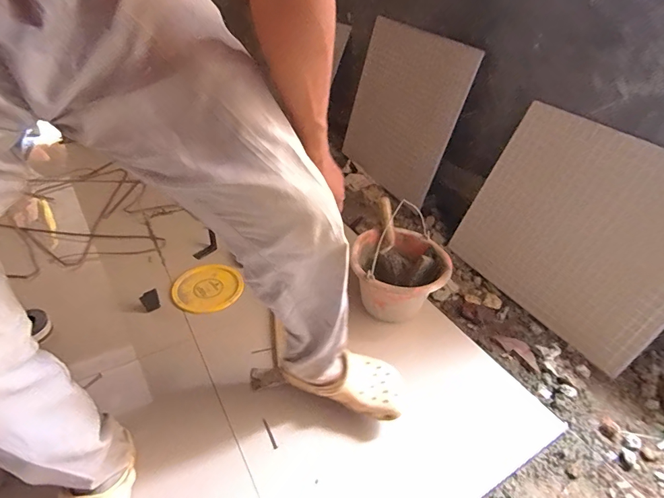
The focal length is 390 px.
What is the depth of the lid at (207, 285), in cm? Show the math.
Edges: (170, 292), (244, 285)
Actual size ≈ 21.1 cm
Size in the image = √((244 − 170)² + (292 − 285)²) = 74 px
Depth = focal length × actual size / size in the image = 390 × 21.1 / 74 = 111.2 cm
